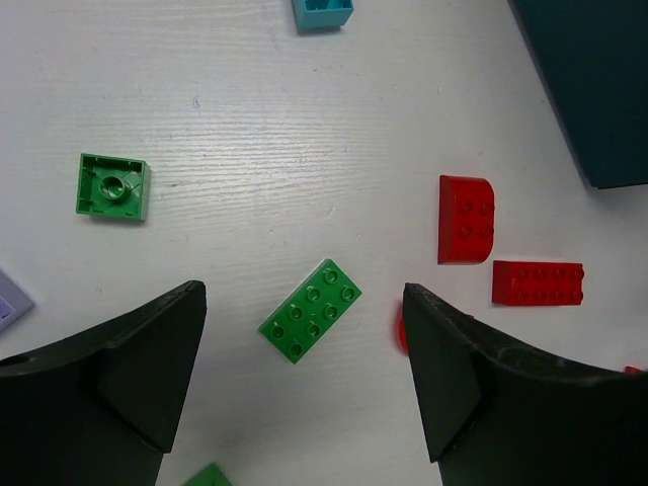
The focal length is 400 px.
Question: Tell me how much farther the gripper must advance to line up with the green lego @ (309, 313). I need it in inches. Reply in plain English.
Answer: To be level with the green lego @ (309, 313), the gripper must still advance 1.8in.

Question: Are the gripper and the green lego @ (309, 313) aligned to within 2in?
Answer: no

